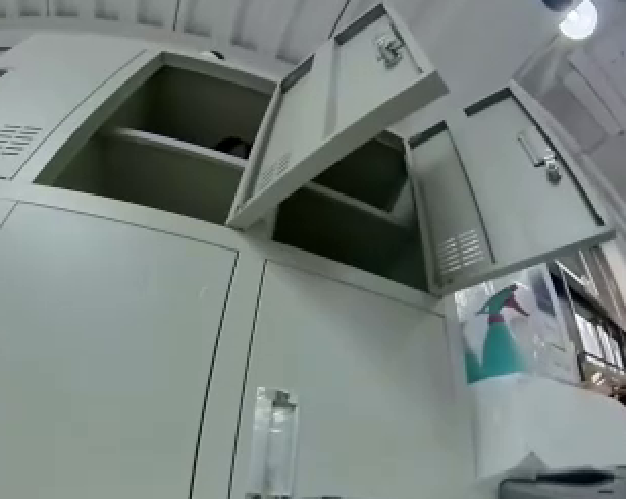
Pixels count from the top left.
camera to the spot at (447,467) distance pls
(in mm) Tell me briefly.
In camera coordinates, the spot at (447,467) has a depth of 269 mm.
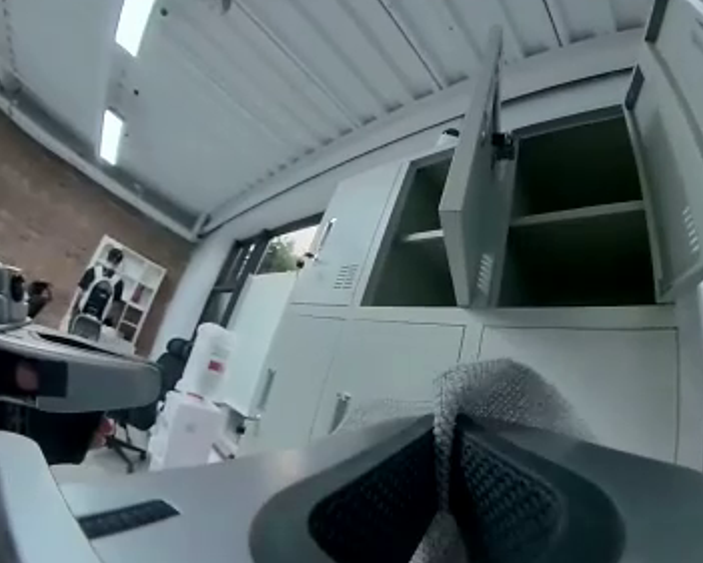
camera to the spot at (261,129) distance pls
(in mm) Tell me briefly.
In camera coordinates, the spot at (261,129) has a depth of 2492 mm.
